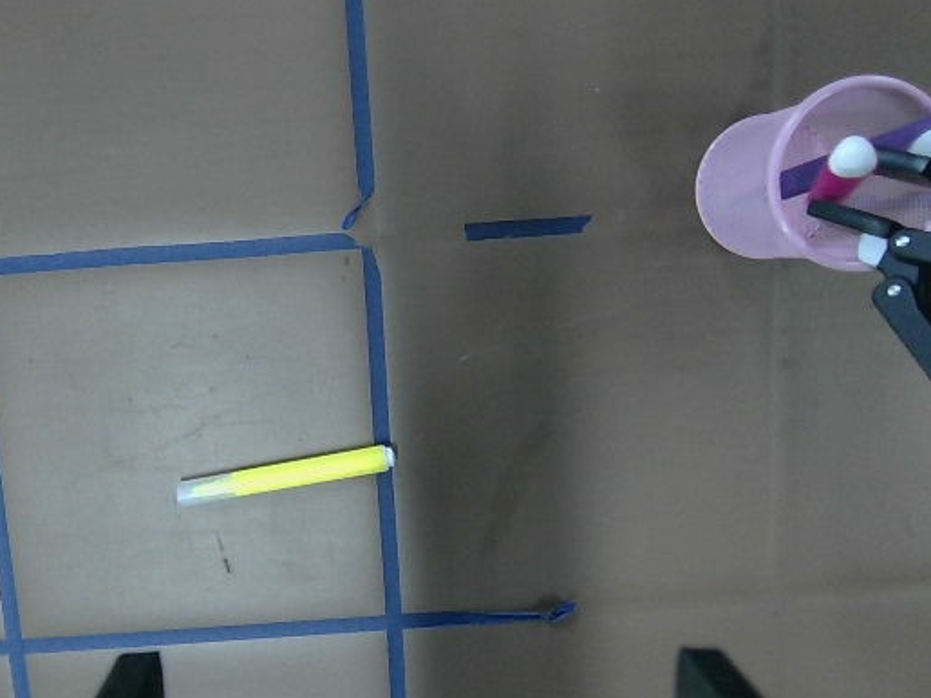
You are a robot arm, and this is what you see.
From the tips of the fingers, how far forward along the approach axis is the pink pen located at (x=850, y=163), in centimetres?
19.6 cm
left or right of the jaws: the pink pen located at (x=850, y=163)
right
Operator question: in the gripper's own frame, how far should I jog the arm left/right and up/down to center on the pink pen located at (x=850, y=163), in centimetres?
19.0 cm to the right / 11.8 cm up
